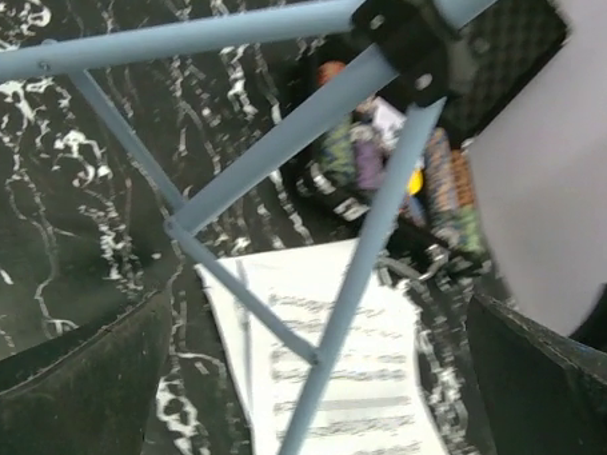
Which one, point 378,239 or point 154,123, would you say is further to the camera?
point 154,123

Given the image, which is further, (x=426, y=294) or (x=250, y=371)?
(x=426, y=294)

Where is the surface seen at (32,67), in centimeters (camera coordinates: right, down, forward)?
(-12.4, -7.3, 24.6)

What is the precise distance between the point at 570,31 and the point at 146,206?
1.984 ft

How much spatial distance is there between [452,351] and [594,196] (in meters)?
0.300

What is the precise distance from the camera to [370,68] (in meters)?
0.238

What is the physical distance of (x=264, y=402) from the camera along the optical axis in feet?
1.297

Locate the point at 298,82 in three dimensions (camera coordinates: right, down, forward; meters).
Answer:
(-0.005, -0.165, 0.601)

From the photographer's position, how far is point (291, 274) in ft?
1.537

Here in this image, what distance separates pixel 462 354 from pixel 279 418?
0.963 feet

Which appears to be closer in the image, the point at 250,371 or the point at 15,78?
the point at 15,78

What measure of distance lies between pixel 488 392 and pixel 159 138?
0.373 metres

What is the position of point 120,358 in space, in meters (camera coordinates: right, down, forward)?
(-0.039, 0.028, 0.113)

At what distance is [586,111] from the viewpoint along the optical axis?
2.255ft

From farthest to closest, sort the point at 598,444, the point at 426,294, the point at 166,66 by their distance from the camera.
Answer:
the point at 426,294
the point at 166,66
the point at 598,444

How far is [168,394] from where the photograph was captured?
0.353 m

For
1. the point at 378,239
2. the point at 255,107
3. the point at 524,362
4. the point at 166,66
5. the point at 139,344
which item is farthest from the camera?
the point at 255,107

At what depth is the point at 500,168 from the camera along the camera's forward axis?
0.773 meters

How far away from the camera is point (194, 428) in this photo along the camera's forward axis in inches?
13.93

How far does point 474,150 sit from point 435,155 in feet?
0.496

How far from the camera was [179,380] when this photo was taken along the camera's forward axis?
36.2cm

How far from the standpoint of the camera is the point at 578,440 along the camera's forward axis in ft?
0.271

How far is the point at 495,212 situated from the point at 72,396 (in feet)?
2.517
